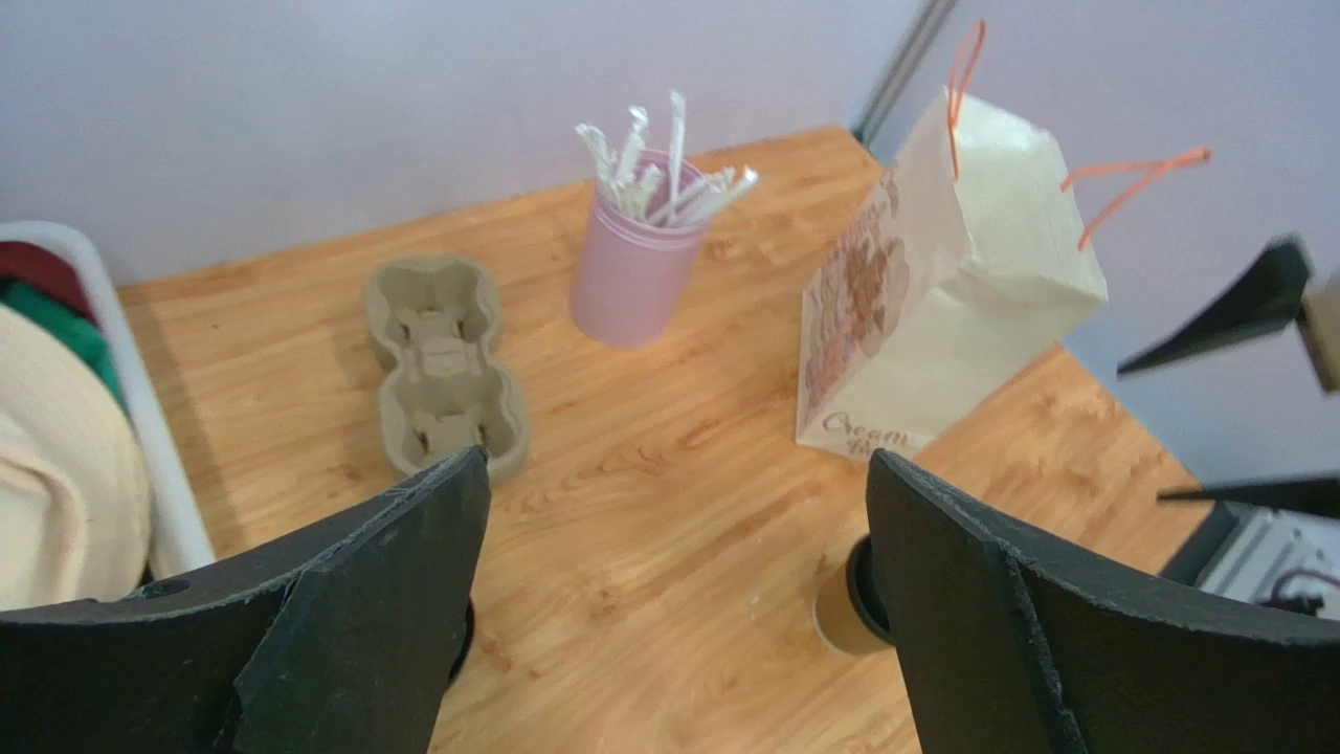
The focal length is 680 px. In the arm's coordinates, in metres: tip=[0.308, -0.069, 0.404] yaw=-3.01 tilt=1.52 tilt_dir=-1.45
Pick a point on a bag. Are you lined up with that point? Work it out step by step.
Bag: pixel (943, 298)
Spot straight below the gripper: below the picture
Error right in the picture ≈ 0.240 m
Error up in the picture ≈ 0.274 m
Picture right, in the arm's axes = (cos(yaw), sin(yaw)) = (cos(-3.01), sin(-3.01)) = (-0.991, -0.131)
Picture up, in the arm's axes = (-sin(yaw), cos(yaw)) = (0.131, -0.991)
Move = error right × picture right + error up × picture up = 0.240 × (-0.991, -0.131) + 0.274 × (0.131, -0.991) = (-0.202, -0.303) m
New position = tip + move = (0.308, -0.069) + (-0.202, -0.303) = (0.106, -0.372) m
Length of the move = √((-0.202)² + (-0.303)²) = 0.364 m
Lined up (within 0.02 m)? 0.364 ≥ 0.02, so no
